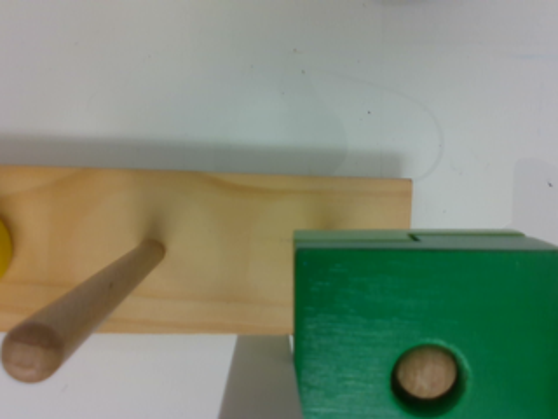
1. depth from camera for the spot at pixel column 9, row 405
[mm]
300 mm
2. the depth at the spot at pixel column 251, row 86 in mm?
300 mm
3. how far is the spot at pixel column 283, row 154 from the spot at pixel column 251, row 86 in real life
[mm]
42 mm
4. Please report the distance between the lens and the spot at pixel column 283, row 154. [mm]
303 mm
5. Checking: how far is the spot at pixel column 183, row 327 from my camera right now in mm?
285 mm
